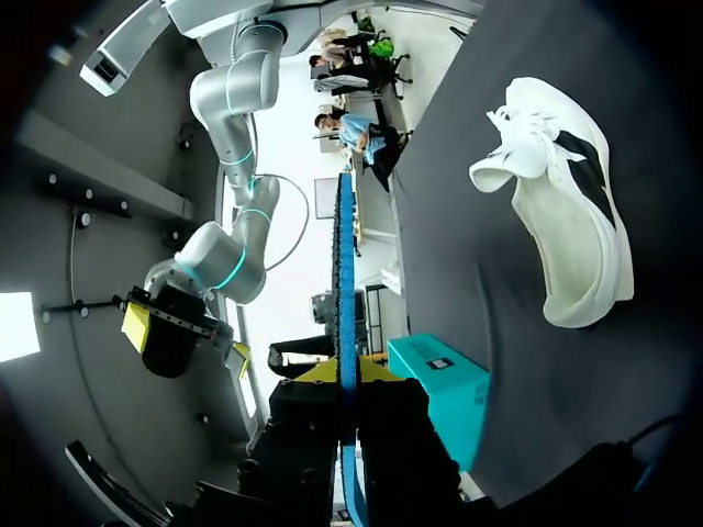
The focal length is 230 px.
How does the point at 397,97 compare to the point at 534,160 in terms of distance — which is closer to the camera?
the point at 534,160

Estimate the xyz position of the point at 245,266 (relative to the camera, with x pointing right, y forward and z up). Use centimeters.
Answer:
(-18.8, 39.0, 0.5)

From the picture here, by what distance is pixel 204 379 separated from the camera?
8.845 ft

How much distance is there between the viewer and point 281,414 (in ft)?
0.214

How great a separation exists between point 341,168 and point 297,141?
2.942ft

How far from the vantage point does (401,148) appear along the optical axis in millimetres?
2193

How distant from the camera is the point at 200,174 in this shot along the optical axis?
2.755m

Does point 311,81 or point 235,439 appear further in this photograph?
point 311,81

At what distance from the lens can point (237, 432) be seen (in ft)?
9.054

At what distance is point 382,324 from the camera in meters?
3.257

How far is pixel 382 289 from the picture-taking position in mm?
3274

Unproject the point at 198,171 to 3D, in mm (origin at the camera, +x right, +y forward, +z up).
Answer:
(-2294, 2744, 1476)

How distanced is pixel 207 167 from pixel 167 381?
305.4 centimetres

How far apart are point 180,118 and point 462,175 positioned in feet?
12.900

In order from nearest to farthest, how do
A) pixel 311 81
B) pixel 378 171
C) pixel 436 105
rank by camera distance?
pixel 436 105 < pixel 378 171 < pixel 311 81

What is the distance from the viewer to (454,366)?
44.0 cm

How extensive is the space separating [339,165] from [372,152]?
1310 millimetres

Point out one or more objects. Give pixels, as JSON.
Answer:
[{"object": "insole", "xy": [346, 264]}]
